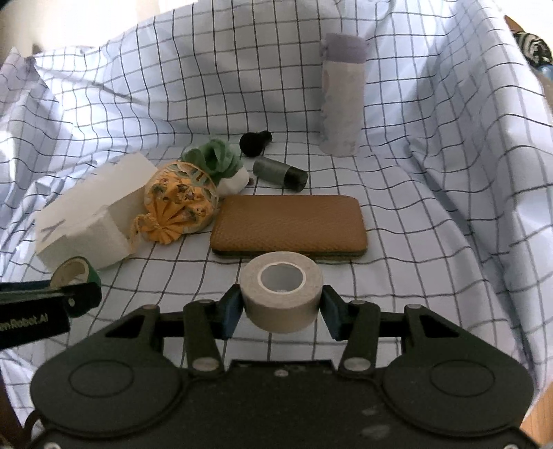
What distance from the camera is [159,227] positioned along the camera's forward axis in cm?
24.2

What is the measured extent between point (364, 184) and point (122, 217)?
0.29m

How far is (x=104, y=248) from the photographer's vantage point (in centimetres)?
21.5

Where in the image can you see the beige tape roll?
[282, 290]

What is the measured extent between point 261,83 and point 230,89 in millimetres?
53

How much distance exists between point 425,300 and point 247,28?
0.44 m

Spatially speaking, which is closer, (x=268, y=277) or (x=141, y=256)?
(x=268, y=277)

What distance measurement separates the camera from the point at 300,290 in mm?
124

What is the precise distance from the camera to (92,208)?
0.22 meters

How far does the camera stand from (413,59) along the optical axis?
12.38 inches

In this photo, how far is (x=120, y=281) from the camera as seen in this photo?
225mm

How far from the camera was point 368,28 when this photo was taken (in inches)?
11.86

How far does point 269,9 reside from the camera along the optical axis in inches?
11.61

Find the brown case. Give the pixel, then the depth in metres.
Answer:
(290, 223), 0.249 metres

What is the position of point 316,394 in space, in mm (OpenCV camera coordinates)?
(7, 35, 47)

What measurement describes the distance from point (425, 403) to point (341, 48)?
1.158 ft

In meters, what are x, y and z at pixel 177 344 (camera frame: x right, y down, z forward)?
(-0.082, 0.090, 0.175)

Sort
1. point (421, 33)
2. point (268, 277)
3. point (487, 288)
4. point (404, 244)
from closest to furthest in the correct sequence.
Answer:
1. point (268, 277)
2. point (487, 288)
3. point (404, 244)
4. point (421, 33)

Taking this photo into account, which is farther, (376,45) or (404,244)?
(376,45)
